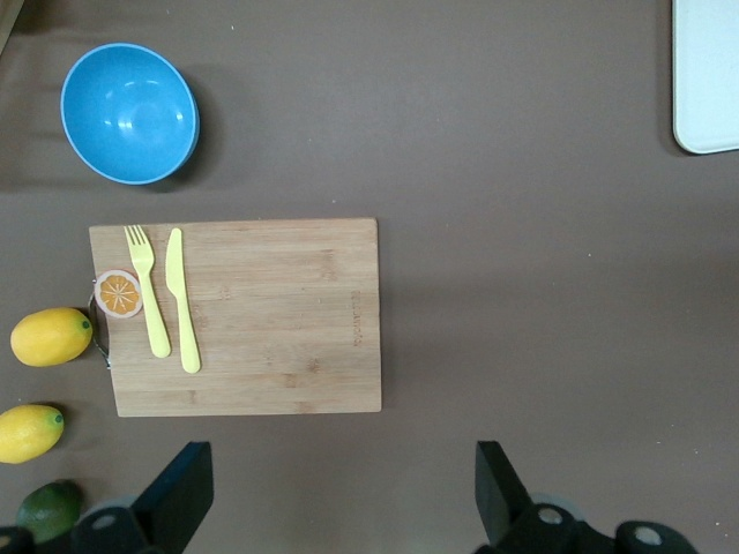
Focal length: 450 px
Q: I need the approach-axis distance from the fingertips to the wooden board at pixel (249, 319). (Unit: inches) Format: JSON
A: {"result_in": 14.5}
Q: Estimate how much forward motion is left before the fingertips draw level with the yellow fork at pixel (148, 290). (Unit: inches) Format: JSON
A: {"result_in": 14.1}
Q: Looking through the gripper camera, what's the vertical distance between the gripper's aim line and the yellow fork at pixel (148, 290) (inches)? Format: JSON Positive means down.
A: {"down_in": -0.8}
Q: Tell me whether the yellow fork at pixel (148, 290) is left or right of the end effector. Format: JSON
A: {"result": "left"}
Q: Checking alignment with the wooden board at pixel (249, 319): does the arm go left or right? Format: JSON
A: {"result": "left"}
